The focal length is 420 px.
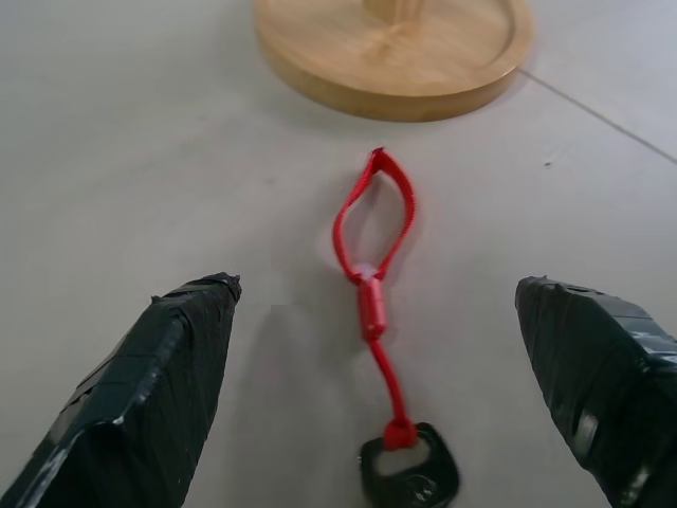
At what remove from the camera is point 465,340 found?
0.384ft

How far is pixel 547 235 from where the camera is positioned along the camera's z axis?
14.0cm

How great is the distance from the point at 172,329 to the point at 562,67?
20.5 centimetres

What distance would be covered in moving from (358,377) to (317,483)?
2.8cm

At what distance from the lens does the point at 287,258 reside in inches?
5.17

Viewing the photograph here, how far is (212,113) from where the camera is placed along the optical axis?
0.537 ft

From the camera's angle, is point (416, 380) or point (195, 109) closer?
point (416, 380)

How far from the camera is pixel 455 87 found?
167 millimetres

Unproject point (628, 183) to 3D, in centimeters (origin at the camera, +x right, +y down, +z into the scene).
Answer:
(11.1, -2.6, 15.6)

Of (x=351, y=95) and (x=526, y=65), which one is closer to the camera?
(x=351, y=95)

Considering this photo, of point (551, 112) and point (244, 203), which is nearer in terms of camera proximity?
point (244, 203)

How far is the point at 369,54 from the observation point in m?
0.172

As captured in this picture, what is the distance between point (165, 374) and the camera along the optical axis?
6.2 centimetres

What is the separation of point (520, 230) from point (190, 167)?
0.385 feet

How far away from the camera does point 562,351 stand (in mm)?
81

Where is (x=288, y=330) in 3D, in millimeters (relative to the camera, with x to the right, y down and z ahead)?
(-13, 22, 119)

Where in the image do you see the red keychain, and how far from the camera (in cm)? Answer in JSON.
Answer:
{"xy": [372, 277], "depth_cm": 12.3}

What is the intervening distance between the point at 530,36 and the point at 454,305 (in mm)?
145
